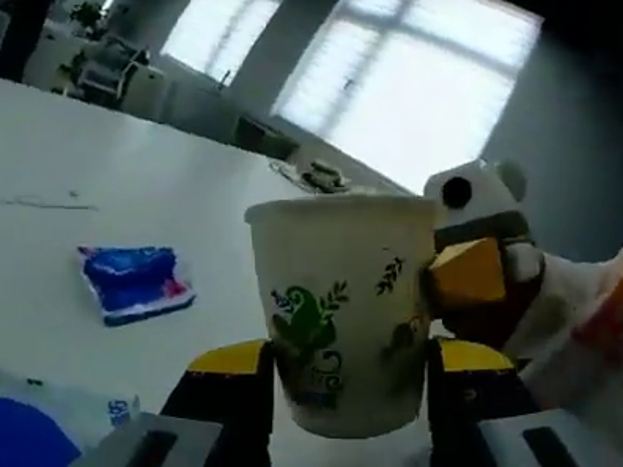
What is the distance between the camera and pixel x=392, y=60? [m] Leave out the unit.
Answer:
2.33
What is the distance between the camera and pixel x=549, y=316? [m] Leave out the unit.
Answer:
0.20
What is the distance between the camera and pixel x=375, y=63? [m] Leave out the unit.
Answer:
2.40
What is the distance between the camera and pixel x=210, y=14? [m] Leave out the unit.
Answer:
3.35
What is the distance between the camera and pixel x=332, y=412? [m] Leave out the unit.
Answer:
0.11
What is the distance between the camera and pixel x=612, y=181? [m] Leave out the unit.
Answer:
1.57
